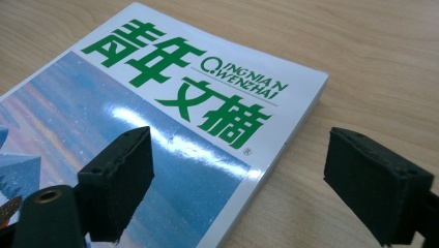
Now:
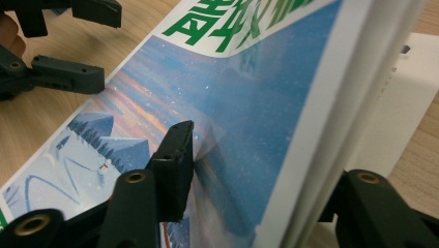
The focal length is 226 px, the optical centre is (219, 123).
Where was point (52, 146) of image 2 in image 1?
out of view
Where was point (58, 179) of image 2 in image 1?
out of view
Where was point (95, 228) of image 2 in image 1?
on the gripper
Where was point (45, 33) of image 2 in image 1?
out of view
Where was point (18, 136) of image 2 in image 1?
out of view
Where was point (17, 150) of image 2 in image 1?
out of view
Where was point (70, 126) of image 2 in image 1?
out of view
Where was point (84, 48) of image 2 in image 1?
out of view
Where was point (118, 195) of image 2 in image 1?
on the gripper
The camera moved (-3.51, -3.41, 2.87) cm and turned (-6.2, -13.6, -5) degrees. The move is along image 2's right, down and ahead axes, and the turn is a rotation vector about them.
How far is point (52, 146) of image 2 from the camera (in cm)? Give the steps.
In image 1: out of view, so can't triangulate
Depth ≈ 18.1 cm
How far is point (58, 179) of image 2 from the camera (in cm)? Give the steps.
In image 1: out of view, so can't triangulate
Depth ≈ 16.1 cm
